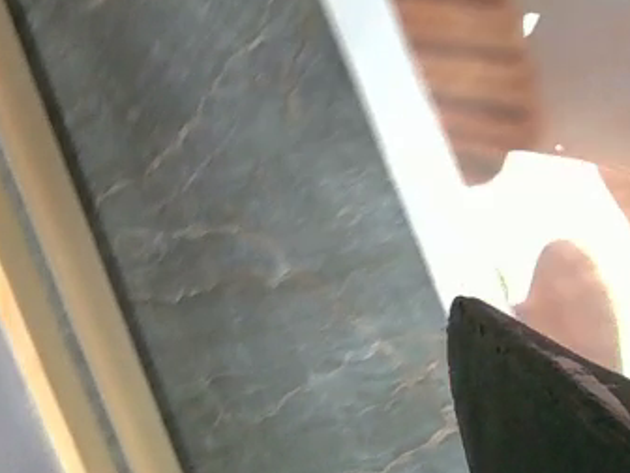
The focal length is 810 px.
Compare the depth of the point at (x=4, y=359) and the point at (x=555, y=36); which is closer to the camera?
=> point at (x=555, y=36)
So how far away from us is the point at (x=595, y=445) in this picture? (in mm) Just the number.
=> 94
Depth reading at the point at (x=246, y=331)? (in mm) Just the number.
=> 270
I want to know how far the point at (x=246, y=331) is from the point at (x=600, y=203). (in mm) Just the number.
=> 120
